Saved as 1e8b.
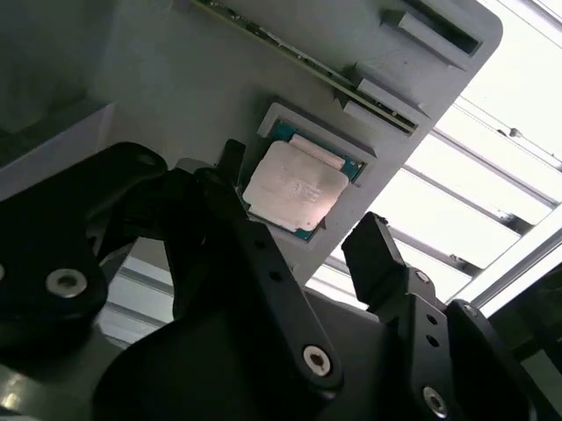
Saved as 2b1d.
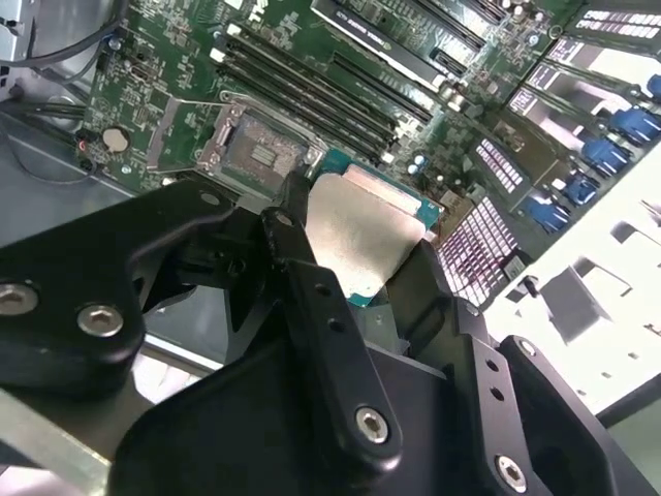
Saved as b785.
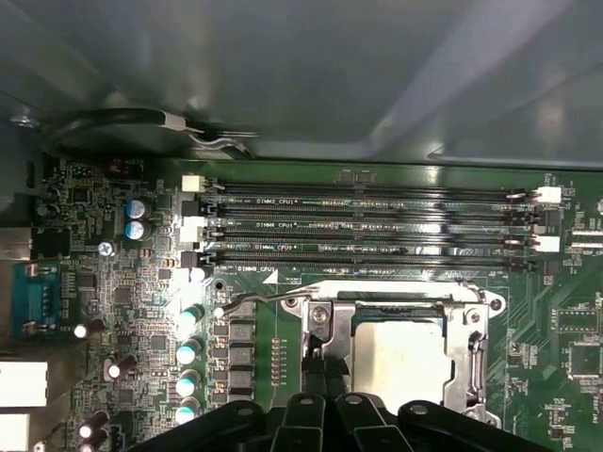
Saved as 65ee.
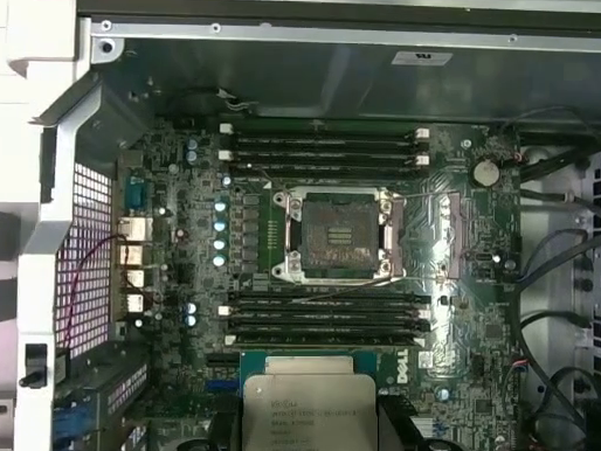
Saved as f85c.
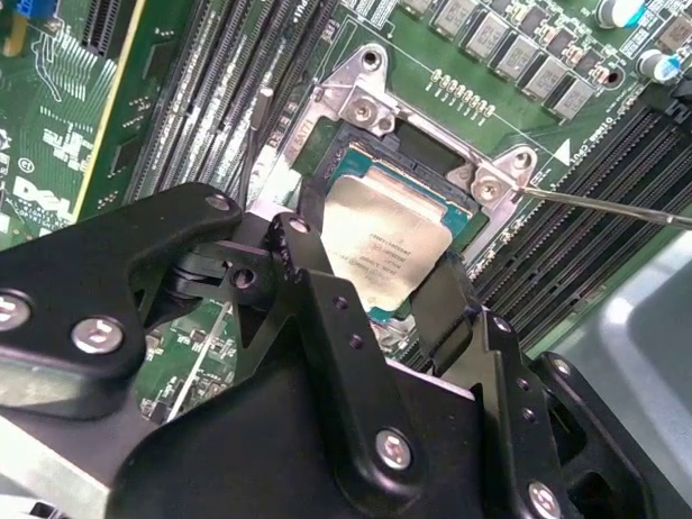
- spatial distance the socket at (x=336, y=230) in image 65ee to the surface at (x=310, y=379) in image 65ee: 22 cm
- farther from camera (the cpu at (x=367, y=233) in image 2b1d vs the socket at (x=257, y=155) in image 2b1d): the socket
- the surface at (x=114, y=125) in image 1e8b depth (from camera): 18 cm
